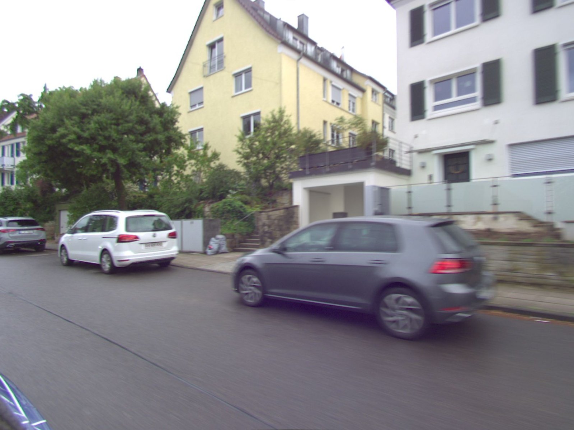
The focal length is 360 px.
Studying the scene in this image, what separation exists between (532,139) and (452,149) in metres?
2.44

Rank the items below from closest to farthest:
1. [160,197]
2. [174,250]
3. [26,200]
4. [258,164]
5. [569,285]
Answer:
[569,285]
[174,250]
[258,164]
[160,197]
[26,200]

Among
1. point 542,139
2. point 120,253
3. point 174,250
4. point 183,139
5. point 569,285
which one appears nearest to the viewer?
point 569,285

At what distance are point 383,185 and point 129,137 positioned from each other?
13.3 meters

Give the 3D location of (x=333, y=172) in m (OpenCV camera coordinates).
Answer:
(1.73, -1.51, 13.07)

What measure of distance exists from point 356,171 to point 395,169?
1.57 m

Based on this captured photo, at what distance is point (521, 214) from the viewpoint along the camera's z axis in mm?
9185

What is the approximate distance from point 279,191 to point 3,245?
482 inches

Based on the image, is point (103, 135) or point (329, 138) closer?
point (329, 138)

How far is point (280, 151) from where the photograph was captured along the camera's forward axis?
53.5ft

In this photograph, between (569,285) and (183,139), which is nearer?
(569,285)

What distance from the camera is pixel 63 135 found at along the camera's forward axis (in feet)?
55.6

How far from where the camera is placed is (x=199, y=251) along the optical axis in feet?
44.2

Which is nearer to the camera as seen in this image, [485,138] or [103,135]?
[485,138]

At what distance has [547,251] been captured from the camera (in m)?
6.43

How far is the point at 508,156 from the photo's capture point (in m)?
11.8

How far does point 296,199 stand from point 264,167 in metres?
2.10

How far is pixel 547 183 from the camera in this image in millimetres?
8772

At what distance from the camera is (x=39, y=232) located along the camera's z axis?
16.6m

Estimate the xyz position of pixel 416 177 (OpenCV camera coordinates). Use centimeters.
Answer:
(501, -143, 1378)

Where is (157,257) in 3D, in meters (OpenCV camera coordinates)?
(-3.52, 1.13, 9.83)

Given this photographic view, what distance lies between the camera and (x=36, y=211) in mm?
29156

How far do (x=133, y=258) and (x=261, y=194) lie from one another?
8.52 m
